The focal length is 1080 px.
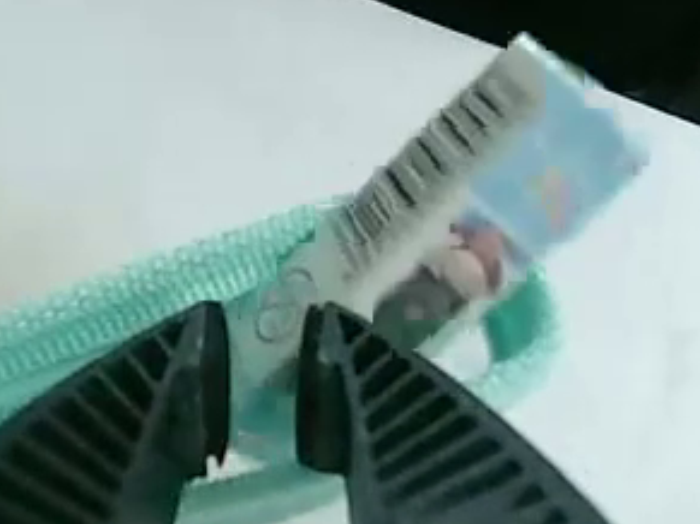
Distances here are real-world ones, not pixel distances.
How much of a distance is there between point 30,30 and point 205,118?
3.16 inches

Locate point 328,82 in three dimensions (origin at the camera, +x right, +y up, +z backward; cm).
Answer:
(-0.8, 7.0, -42.2)

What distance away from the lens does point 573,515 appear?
0.10m

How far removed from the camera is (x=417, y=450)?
11.0 centimetres

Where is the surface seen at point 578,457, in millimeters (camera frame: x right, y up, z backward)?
(73, -62, -358)

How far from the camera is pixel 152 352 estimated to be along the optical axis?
13.0cm

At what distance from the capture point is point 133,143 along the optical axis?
394 mm

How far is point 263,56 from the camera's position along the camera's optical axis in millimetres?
424

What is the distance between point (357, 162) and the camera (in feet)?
1.33

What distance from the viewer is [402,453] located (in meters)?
0.11

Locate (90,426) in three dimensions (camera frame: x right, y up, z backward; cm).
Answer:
(-2.7, -1.7, -11.2)

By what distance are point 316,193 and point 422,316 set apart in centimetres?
24.8

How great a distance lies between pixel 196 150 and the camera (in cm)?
39.6

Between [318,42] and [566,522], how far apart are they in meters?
0.35

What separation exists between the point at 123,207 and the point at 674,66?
484 mm

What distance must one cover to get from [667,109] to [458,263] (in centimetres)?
65.5

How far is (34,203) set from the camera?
1.227 feet
